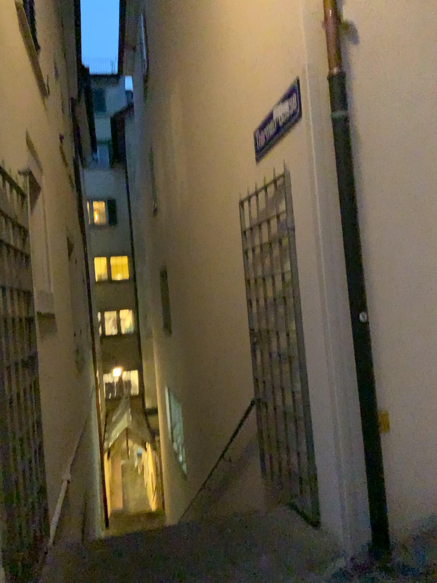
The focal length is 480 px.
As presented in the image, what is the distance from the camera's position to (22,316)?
2.58 m

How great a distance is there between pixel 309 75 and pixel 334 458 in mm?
2084

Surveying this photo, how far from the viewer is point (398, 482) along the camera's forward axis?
9.01 ft

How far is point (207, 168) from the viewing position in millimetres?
4570

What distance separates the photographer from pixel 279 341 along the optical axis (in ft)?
11.0

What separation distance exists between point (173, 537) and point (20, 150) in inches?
98.3

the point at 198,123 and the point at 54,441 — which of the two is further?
the point at 198,123

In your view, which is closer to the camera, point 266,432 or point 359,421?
point 359,421

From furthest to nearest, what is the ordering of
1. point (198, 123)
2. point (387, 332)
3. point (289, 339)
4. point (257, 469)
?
1. point (198, 123)
2. point (257, 469)
3. point (289, 339)
4. point (387, 332)

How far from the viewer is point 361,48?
9.28 ft

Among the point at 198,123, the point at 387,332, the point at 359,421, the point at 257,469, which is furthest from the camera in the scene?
the point at 198,123

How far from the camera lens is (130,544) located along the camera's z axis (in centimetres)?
287

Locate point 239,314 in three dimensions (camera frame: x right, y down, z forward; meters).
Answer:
(0.21, 0.28, 4.69)

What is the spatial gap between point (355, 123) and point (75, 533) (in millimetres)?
3124

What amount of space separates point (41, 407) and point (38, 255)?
56.0 inches

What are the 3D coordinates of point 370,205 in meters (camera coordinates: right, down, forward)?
(0.89, -0.46, 2.79)

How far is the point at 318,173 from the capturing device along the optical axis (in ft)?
8.53

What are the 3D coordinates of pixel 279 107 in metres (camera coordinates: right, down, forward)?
(0.38, -1.07, 2.91)

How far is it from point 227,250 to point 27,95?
7.37 ft

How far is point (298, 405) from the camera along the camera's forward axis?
3045mm

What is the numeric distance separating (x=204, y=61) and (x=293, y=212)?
226cm

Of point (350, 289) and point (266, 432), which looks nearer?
point (350, 289)

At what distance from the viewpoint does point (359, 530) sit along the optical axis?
2.52 meters
